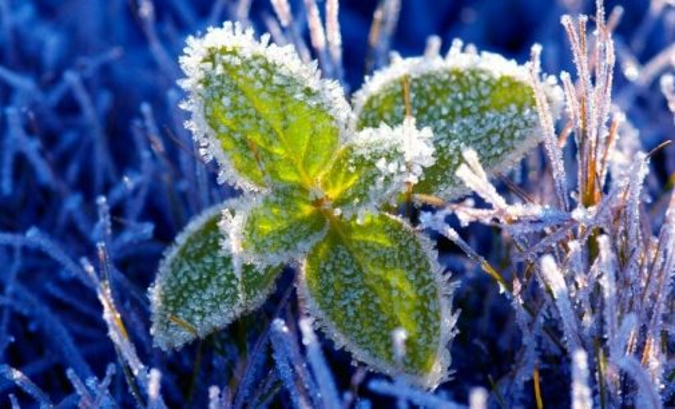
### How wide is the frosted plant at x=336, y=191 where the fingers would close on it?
Around 3.9 cm.

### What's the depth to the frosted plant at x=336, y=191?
Around 12.0 cm.

